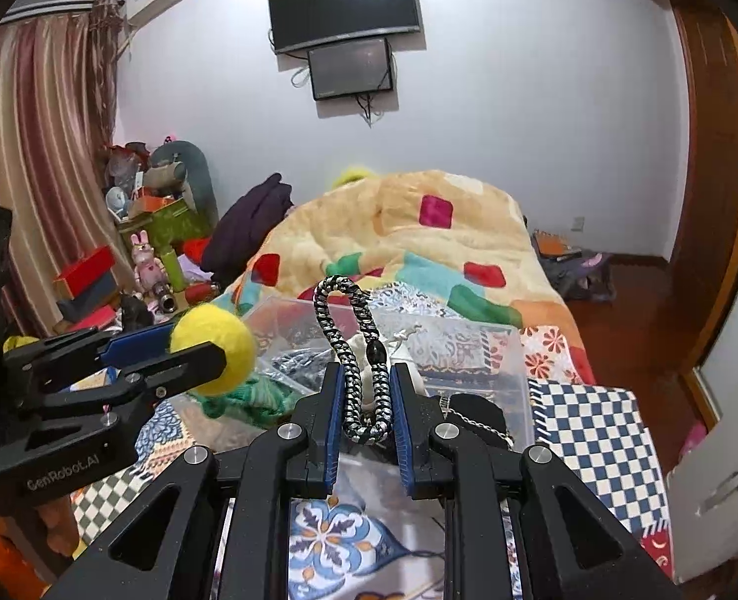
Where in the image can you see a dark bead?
(374,350)

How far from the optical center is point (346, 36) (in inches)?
40.84

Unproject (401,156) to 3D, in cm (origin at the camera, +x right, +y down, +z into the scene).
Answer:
(16.8, -73.4, 143.9)

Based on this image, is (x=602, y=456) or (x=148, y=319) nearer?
(x=602, y=456)

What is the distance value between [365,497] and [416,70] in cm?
160.4

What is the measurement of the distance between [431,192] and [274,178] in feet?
2.029

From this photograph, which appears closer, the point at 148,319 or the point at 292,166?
the point at 148,319

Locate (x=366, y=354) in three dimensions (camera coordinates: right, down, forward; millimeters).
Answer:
(-1, 25, 141)

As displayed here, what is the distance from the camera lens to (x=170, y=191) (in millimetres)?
1491

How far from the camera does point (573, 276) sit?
1.186 m

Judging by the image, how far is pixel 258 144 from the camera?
1.480 m

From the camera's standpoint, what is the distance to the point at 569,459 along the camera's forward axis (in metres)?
0.200

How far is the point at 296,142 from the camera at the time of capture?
145.6cm

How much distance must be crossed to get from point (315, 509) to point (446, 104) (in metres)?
1.589

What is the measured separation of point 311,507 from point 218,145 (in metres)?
1.893

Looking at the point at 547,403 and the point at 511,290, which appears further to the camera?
the point at 511,290

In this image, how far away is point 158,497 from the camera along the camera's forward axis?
4.9 cm

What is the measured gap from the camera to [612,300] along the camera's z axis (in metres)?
1.189
